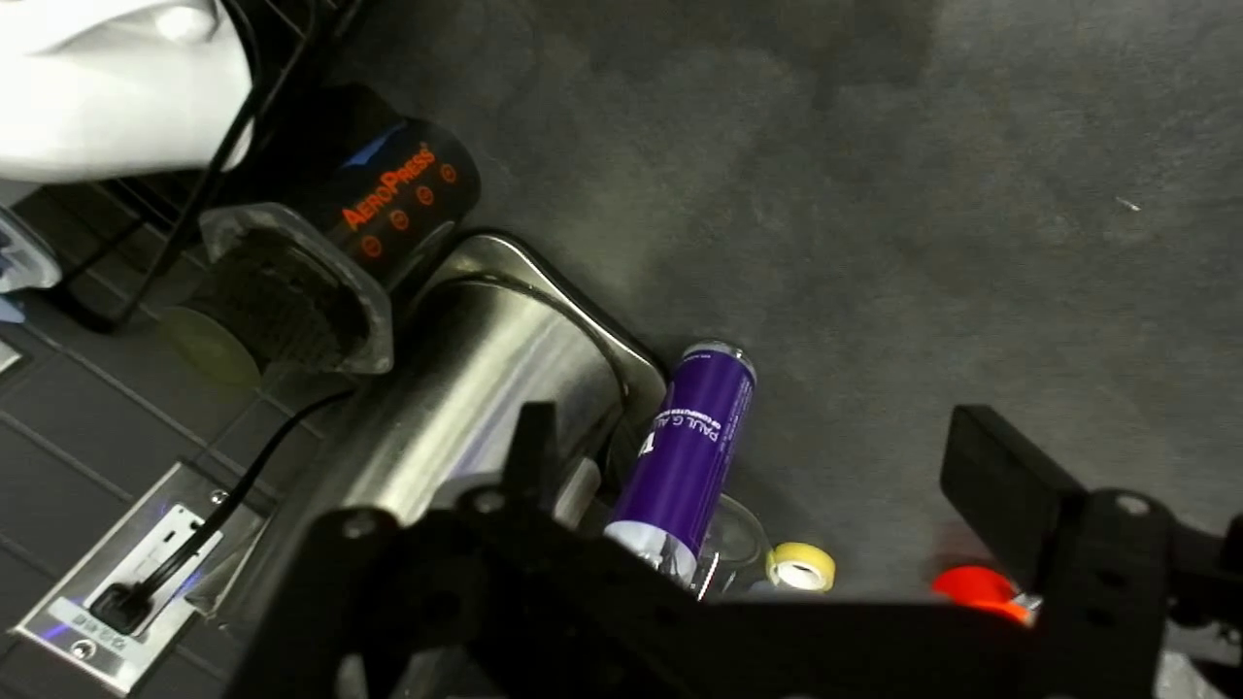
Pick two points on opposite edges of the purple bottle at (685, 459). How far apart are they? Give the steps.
Real span ≈ 4.6 cm
Opposite edges: (641, 446), (727, 471)
Span in pixels = √((727 − 641)² + (471 − 446)²) = 90 px
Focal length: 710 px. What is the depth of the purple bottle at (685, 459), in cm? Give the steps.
Depth = focal length × real span / span in pixels = 710 × 4.6 / 90 = 36.3 cm
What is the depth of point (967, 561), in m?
0.468
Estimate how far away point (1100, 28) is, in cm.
25.3
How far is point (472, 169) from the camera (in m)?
0.400
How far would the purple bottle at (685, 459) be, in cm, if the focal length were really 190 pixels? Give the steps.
Depth = focal length × real span / span in pixels = 190 × 4.6 / 90 = 9.7 cm
